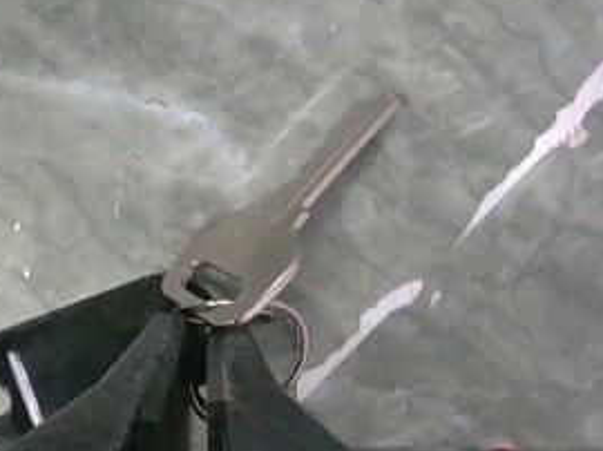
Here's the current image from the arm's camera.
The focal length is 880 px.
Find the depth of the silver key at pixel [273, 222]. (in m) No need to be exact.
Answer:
0.16 m
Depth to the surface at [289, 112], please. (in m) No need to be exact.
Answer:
0.16 m
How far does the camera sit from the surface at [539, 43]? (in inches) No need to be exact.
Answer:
6 in
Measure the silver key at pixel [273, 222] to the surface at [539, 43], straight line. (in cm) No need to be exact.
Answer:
6 cm
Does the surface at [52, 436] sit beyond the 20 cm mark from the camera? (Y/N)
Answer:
N
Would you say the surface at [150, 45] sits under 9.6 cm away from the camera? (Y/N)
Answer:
N
